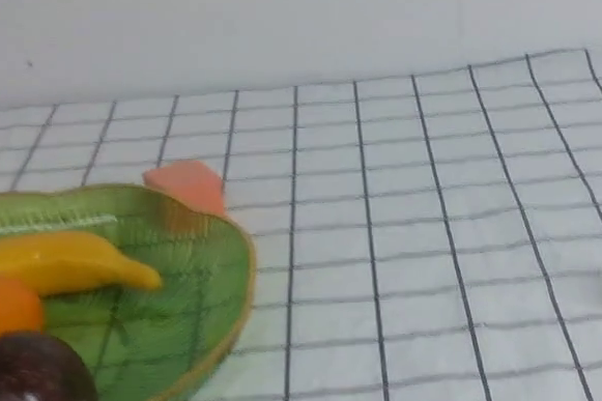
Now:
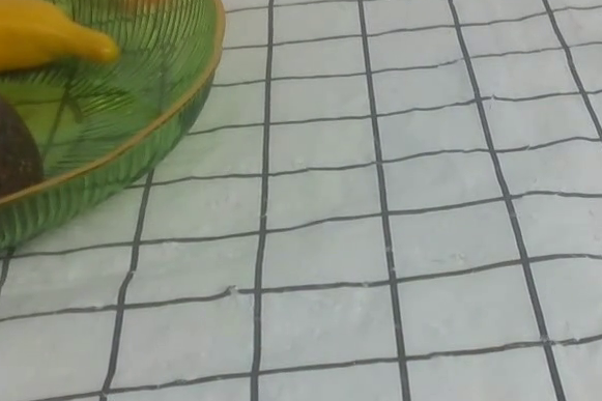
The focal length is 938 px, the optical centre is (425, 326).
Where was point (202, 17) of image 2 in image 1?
[235, 249]
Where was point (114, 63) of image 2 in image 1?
[157, 290]
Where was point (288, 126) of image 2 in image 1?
[307, 350]
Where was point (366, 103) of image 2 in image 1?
[374, 328]
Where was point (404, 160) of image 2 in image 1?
[407, 385]
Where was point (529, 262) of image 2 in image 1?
out of view
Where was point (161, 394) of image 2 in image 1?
out of view
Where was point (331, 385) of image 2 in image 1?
out of view
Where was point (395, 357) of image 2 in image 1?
out of view
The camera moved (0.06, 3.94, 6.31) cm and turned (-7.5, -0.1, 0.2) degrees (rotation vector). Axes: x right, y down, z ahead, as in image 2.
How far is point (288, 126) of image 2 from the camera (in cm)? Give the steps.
In image 1: (307, 350)
Lens distortion: small
Corrected for the turn = (307, 350) rotated by (7.5, 0.1, -0.2) degrees = (308, 227)
Disparity in y = 227 - 126 = 101 px
Pixels from centre = 227 - 326 = -99 px
Depth = (focal length × move down - pixels from centre × move ahead) / disparity = (938 × 3.94 - (-99) × 6.31) / 101 = (3695.72 - (-624.69)) / 101 = 4320.41 / 101 = 42.8 cm
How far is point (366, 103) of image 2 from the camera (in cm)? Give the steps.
In image 1: (374, 328)
Lens distortion: small
Corrected for the turn = (374, 328) rotated by (7.5, 0.1, -0.2) degrees = (375, 205)
Disparity in y = 205 - 103 = 102 px
Pixels from centre = 205 - 326 = -121 px
Depth = (focal length × move down - pixels from centre × move ahead) / disparity = (938 × 3.94 - (-121) × 6.31) / 102 = (3695.72 - (-763.51)) / 102 = 4459.23 / 102 = 43.7 cm
